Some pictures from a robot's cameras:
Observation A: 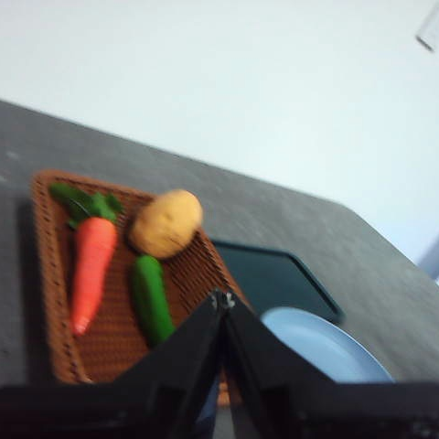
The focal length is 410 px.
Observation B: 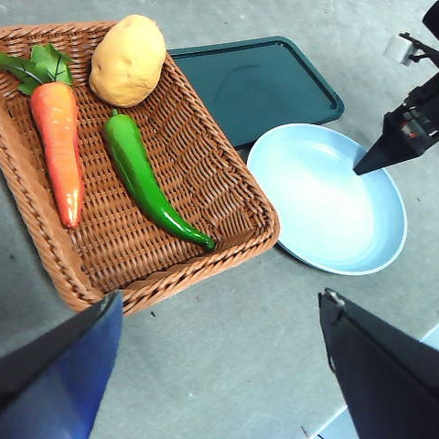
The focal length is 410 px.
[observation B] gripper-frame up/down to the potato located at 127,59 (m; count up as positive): 0.076
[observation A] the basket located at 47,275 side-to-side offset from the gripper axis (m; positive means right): -0.133
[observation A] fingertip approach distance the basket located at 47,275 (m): 0.166
